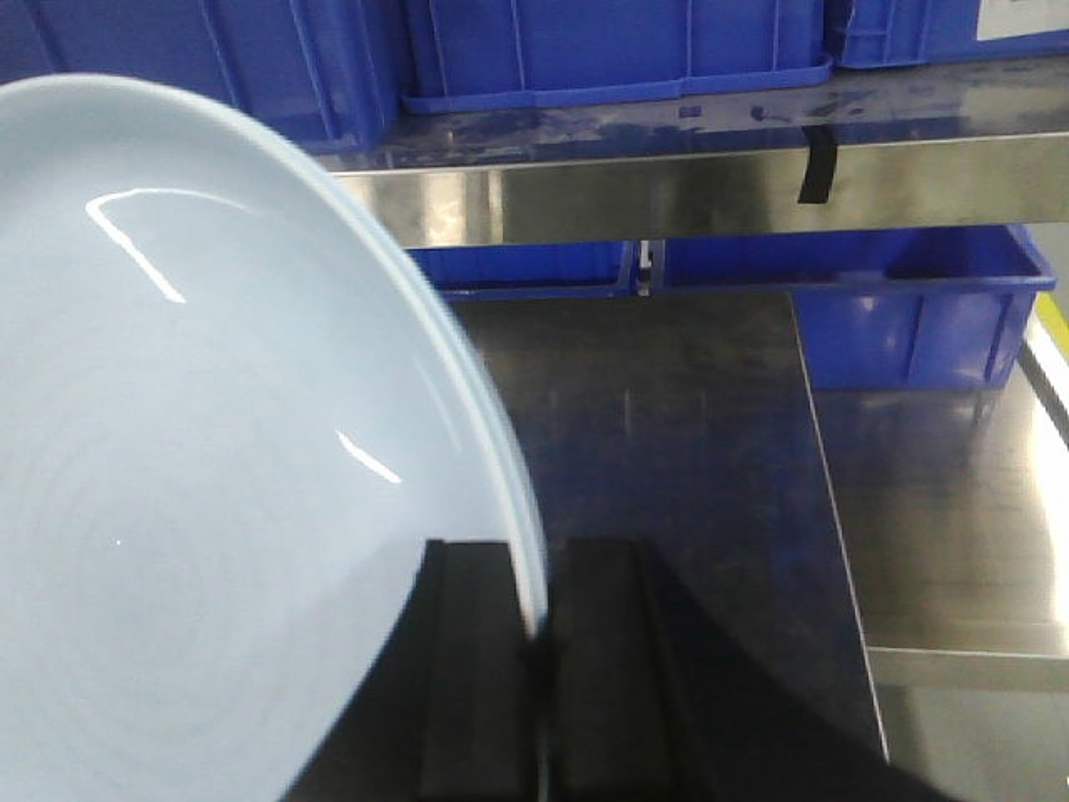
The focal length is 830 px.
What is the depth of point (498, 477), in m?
0.106
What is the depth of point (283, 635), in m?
0.147
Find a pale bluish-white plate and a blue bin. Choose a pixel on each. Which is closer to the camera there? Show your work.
Pale bluish-white plate: pixel (251, 413), depth ~ 14.9 cm
Blue bin: pixel (488, 54), depth ~ 68.9 cm
Depths: 14.9 < 68.9
Answer: pale bluish-white plate
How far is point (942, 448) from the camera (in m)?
1.025
